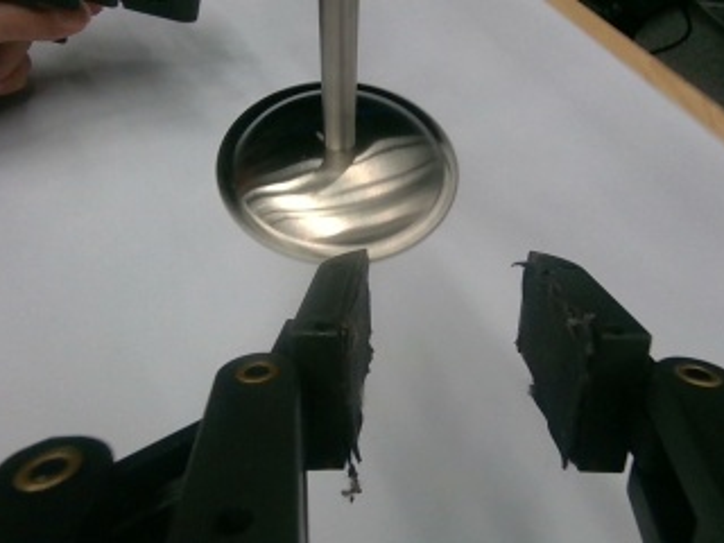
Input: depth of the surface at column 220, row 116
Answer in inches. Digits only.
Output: 12.9
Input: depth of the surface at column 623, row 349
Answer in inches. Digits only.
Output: 2.7
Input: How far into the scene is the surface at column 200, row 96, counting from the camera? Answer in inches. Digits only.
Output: 13.3
